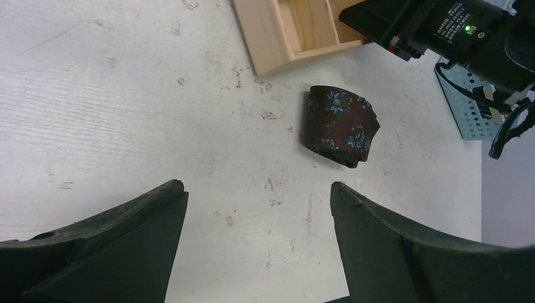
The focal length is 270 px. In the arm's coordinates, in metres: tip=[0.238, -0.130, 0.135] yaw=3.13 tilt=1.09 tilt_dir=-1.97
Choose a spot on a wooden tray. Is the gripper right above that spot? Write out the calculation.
Wooden tray: at (294, 31)
Spot straight below the gripper: (182, 181)
Offset right in the picture ≈ 0.126 m
Offset up in the picture ≈ 0.178 m
Picture right, in the arm's axes = (cos(yaw), sin(yaw)) = (cos(3.13), sin(3.13)) = (-1.000, 0.012)
Picture up, in the arm's axes = (-sin(yaw), cos(yaw)) = (-0.012, -1.000)
Move = offset right × picture right + offset up × picture up = 0.126 × (-1.000, 0.012) + 0.178 × (-0.012, -1.000) = (-0.128, -0.176) m
New position = tip + move = (0.238, -0.130) + (-0.128, -0.176) = (0.110, -0.306) m
Distance to move = √((-0.128)² + (-0.176)²) = 0.218 m
Lined up (within 0.02 m)? 0.218 ≥ 0.02, so no
